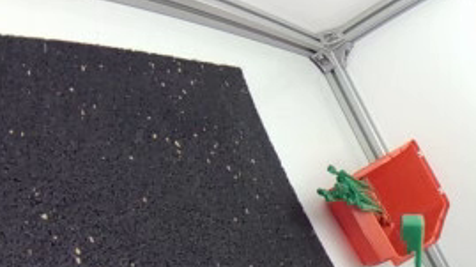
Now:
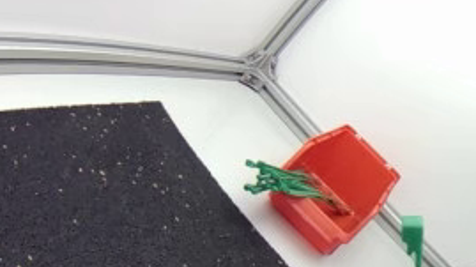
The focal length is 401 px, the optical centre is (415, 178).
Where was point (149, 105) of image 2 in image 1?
[230, 70]
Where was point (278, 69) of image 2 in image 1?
[351, 57]
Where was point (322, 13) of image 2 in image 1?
[412, 15]
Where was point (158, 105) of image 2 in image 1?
[238, 72]
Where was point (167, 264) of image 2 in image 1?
[235, 263]
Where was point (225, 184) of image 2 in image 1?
[291, 177]
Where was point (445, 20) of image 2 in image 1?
out of view
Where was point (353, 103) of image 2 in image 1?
[417, 114]
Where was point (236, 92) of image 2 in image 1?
[305, 70]
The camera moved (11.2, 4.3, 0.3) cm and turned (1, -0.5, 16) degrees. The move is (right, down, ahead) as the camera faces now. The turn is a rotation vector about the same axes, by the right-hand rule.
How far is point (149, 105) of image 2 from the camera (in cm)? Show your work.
Same point in image 1: (230, 70)
Lens distortion: too large to triangulate
Depth ≈ 48.1 cm
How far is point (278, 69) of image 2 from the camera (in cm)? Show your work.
Same point in image 1: (351, 57)
Lens distortion: too large to triangulate
Depth ≈ 87.9 cm
